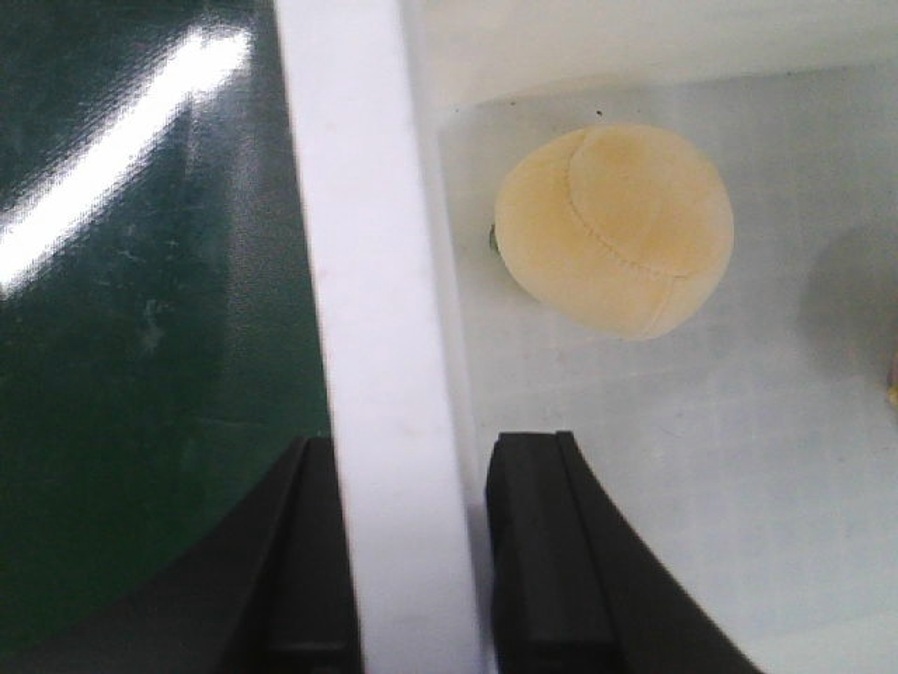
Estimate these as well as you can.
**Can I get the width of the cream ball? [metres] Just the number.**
0.084

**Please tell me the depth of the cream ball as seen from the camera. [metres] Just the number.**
0.233

